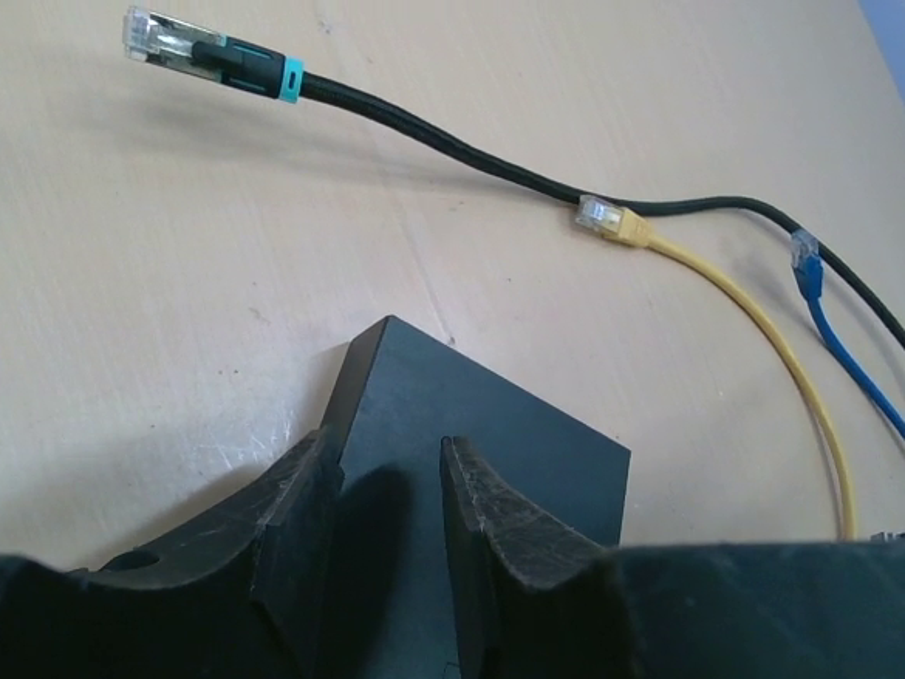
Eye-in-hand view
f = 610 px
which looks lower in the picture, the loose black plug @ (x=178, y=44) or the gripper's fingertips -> the gripper's fingertips
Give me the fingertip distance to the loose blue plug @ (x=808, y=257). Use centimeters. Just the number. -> 27.2
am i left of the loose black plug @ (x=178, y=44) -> no
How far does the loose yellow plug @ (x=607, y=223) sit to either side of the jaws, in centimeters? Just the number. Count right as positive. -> +8.6
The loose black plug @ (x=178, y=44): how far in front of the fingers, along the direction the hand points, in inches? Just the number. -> 2.9
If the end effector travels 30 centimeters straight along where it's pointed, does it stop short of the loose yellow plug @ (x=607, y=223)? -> no
